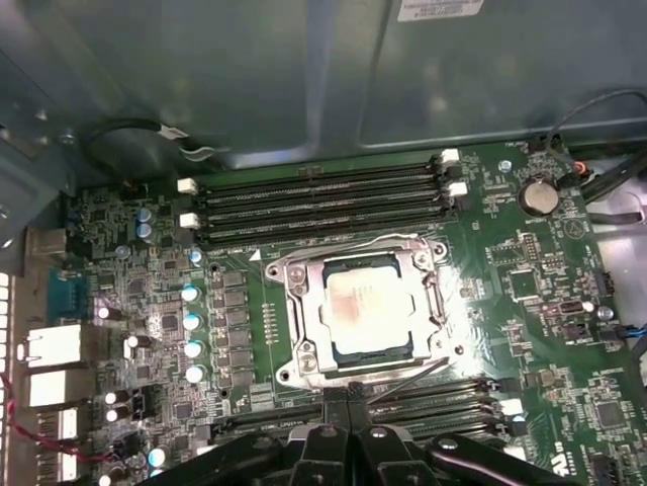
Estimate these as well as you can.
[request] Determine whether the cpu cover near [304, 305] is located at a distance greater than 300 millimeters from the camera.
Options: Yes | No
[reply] No
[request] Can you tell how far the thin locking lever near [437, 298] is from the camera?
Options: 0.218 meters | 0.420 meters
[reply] 0.218 meters
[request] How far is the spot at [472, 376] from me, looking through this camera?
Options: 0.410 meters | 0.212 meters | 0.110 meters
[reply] 0.212 meters
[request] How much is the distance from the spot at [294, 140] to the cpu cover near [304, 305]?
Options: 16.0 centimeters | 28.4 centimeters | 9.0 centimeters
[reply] 9.0 centimeters
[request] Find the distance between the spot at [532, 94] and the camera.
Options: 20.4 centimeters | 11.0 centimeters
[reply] 20.4 centimeters
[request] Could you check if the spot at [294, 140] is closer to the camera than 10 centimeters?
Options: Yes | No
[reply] No
